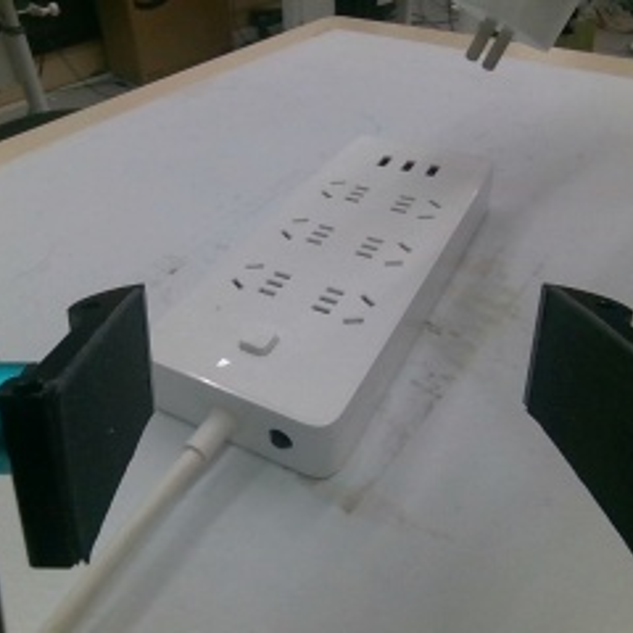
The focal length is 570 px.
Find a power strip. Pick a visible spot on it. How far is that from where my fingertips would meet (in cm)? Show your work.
Where the fingertips would meet: pixel (339, 354), depth ≈ 11.4 cm
Power strip: pixel (280, 346), depth ≈ 21.5 cm
Forward = object depth - fingertip depth = 21.5 - 11.4 = 10.1 cm
Right of the fingertips ≈ -1.3 cm
Down from the fingertips ≈ 0.4 cm
Distance = sqrt(forward^2 + right^2 + down^2) = sqrt(10.1^2 + (-1.3)^2 + 0.4^2) = 10.2 cm
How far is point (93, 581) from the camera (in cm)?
17.5
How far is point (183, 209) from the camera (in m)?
0.356
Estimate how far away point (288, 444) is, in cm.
19.8
